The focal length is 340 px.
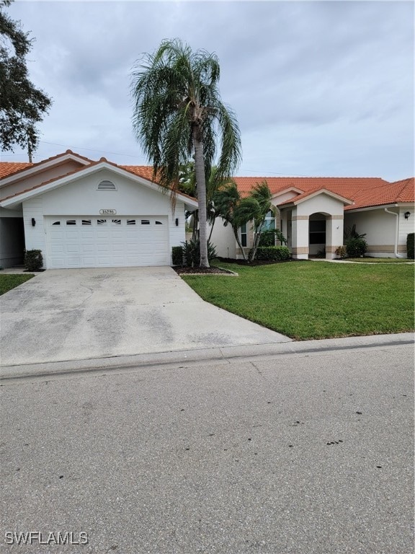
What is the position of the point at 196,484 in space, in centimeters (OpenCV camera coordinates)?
(-8, 146, 242)

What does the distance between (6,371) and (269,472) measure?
12.4ft

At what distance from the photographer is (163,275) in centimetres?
1231

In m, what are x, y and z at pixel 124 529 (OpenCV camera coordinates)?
(-0.50, 1.51, 2.06)

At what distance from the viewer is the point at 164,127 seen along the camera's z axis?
12.2 meters

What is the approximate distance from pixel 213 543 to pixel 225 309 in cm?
574

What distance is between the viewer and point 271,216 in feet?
66.8

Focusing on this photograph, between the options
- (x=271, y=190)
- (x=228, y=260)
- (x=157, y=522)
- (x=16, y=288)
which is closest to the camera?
(x=157, y=522)

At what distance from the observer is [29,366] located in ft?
15.8

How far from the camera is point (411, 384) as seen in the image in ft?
12.9

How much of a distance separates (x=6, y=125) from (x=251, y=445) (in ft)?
47.9

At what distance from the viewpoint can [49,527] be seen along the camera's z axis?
209 centimetres

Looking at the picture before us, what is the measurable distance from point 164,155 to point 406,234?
44.8ft

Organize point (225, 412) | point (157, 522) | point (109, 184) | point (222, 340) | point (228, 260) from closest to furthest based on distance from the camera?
1. point (157, 522)
2. point (225, 412)
3. point (222, 340)
4. point (109, 184)
5. point (228, 260)

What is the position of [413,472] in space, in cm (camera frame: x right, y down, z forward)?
(150, 142, 250)

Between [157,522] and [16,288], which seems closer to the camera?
[157,522]

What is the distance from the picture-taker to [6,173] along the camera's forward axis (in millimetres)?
17234

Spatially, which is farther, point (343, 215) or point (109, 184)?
point (343, 215)

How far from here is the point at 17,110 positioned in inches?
485

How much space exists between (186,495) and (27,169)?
17047 millimetres

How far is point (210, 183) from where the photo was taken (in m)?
14.2

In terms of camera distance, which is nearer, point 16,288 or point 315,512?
point 315,512

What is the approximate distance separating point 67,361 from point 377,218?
19.0 m
